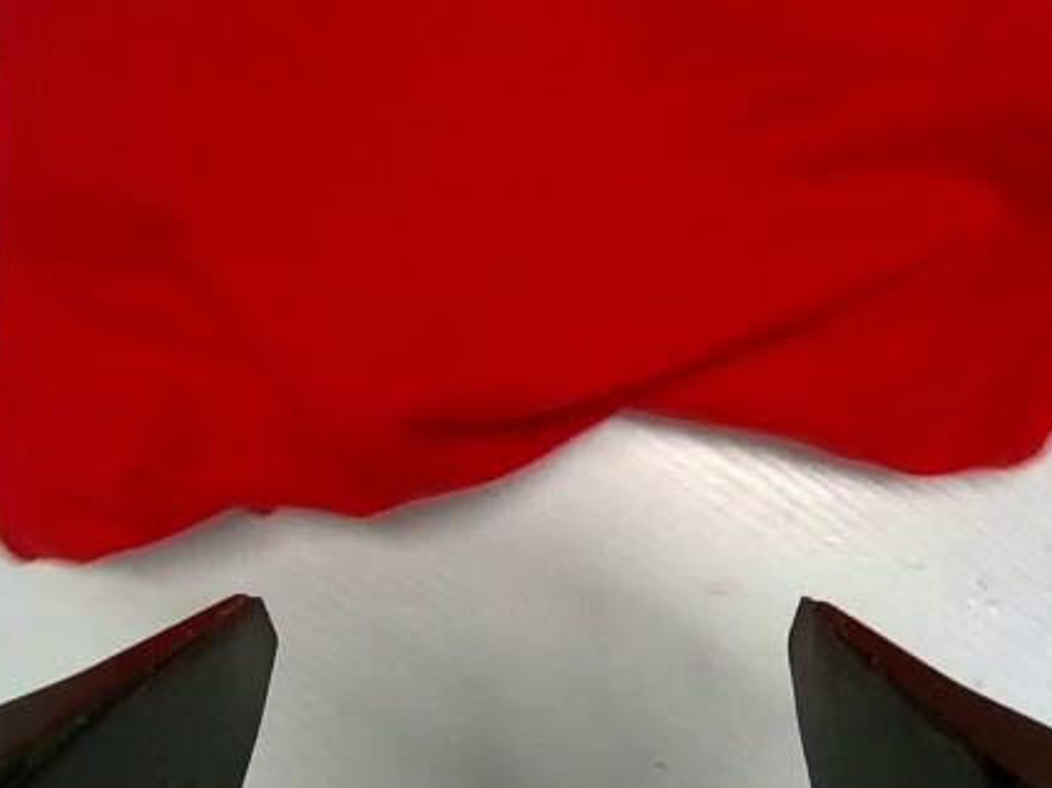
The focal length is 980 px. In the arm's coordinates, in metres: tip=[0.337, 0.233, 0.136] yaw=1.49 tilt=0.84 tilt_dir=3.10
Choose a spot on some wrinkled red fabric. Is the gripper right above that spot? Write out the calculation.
Wrinkled red fabric: pixel (379, 197)
Where the gripper would land: (567, 549)
Gap right in the image ~ -0.041 m
Gap up in the image ~ 0.084 m
Image right, in the arm's axes = (cos(yaw), sin(yaw)) = (cos(1.49), sin(1.49)) = (0.081, 0.997)
Image up, in the arm's axes = (-sin(yaw), cos(yaw)) = (-0.997, 0.081)
Move = gap right * image right + gap up * image up = -0.041 * (0.081, 0.997) + 0.084 * (-0.997, 0.081) = (-0.087, -0.034) m
Goal = tip + move = (0.337, 0.233) + (-0.087, -0.034) = (0.250, 0.199) m
Distance to move = sqrt((-0.087)**2 + (-0.034)**2) = 0.093 m
Lined up (within 0.02 m)? 0.093 >= 0.02, so no
